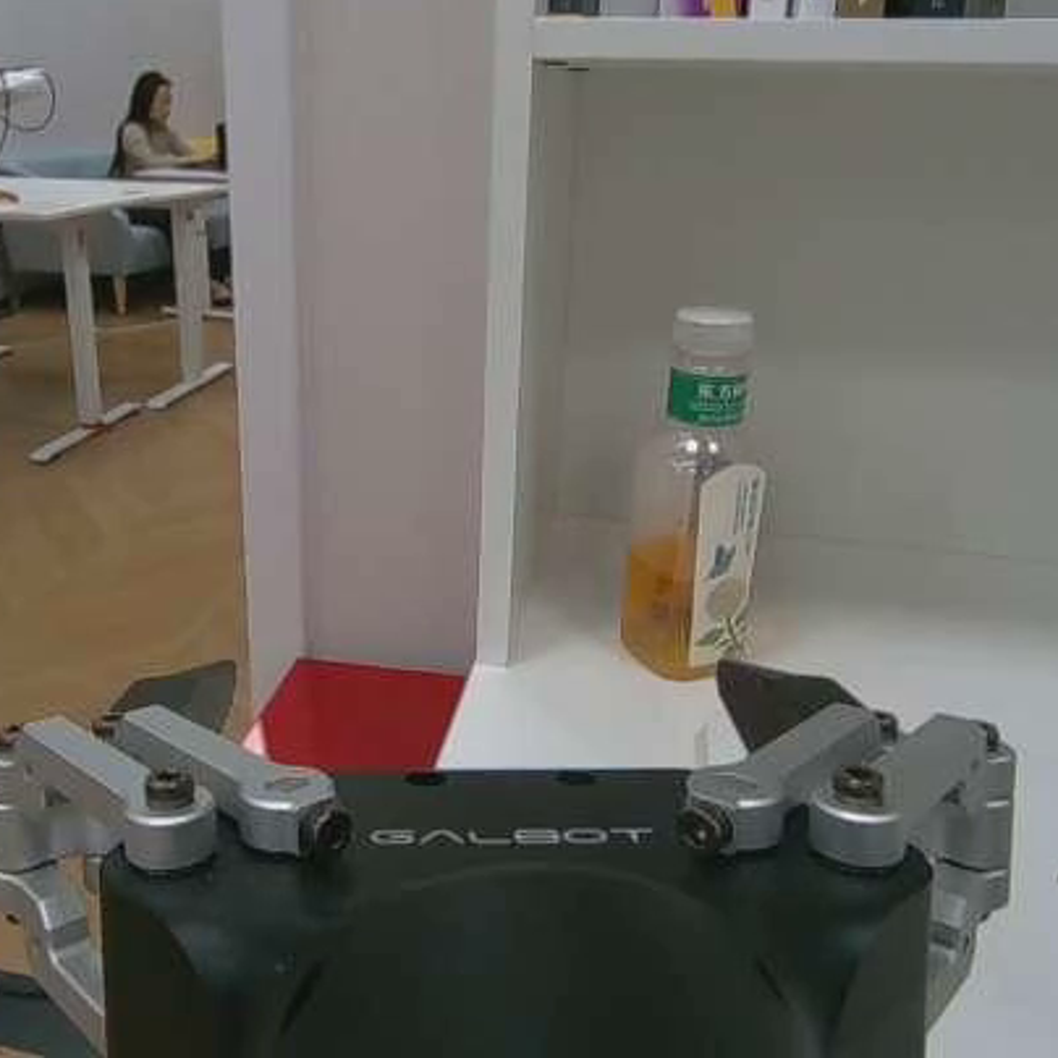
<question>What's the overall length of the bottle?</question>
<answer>204mm</answer>
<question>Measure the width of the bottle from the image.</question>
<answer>64mm</answer>
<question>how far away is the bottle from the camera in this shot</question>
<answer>535mm</answer>
